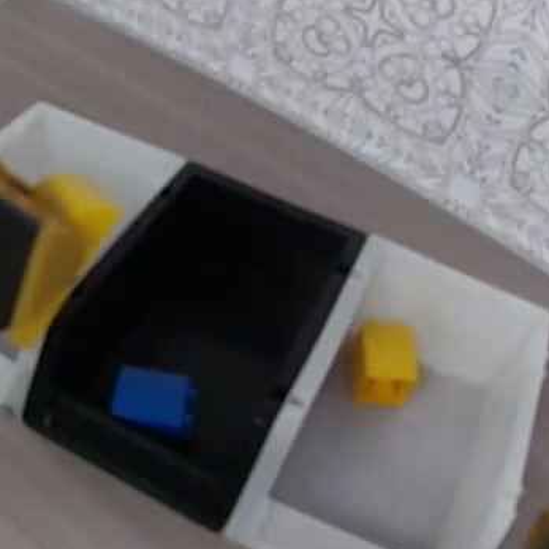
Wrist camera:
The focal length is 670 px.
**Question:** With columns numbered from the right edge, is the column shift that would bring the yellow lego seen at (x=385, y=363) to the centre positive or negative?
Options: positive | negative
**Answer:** positive

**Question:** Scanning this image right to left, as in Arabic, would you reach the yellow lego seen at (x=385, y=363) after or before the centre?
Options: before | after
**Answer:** before

